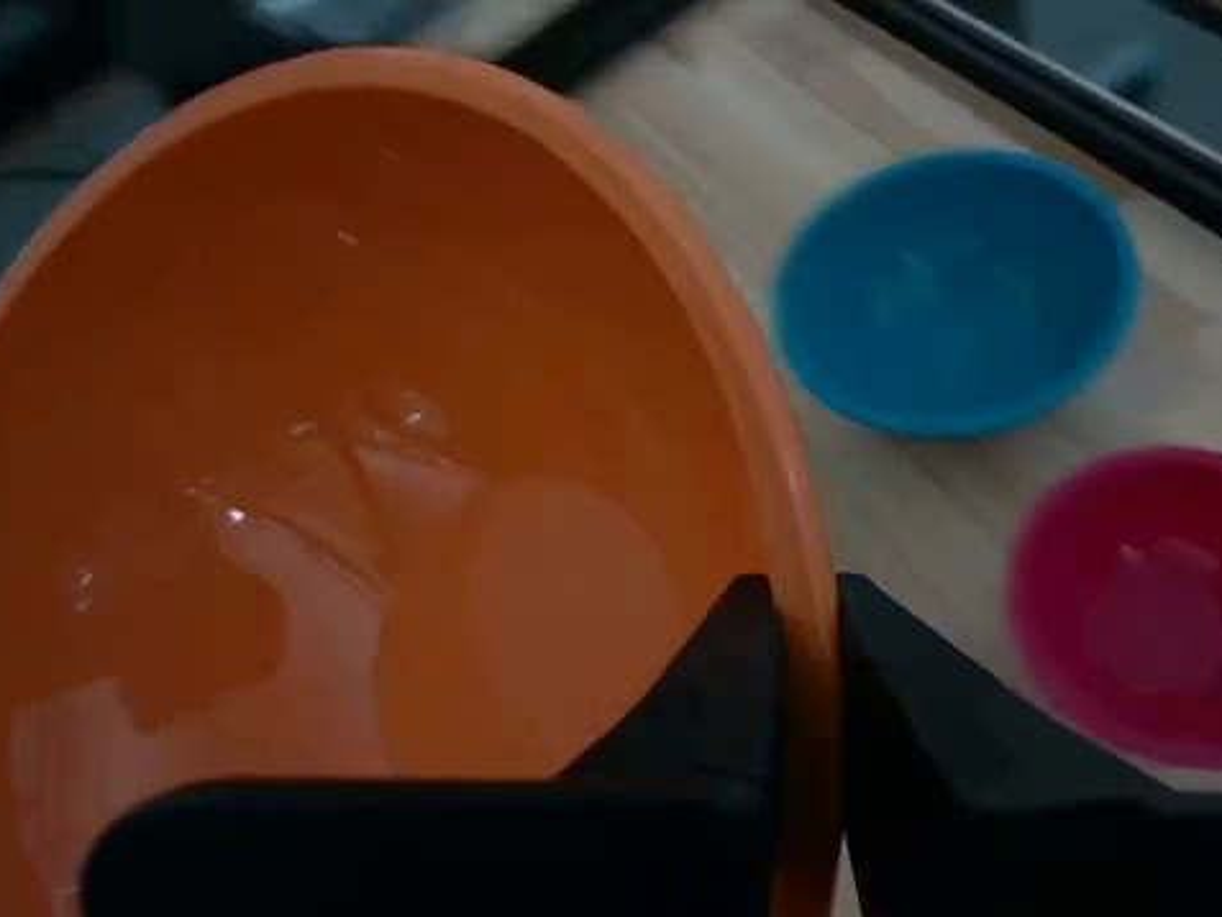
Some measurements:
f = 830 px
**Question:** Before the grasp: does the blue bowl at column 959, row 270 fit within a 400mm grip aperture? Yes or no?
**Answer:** Yes

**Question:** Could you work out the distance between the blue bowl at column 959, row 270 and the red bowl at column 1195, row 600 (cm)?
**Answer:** 19

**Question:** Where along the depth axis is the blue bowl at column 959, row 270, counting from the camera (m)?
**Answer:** 0.42

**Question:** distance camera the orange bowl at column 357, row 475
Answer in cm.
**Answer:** 18

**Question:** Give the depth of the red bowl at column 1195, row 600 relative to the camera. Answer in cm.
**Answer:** 32

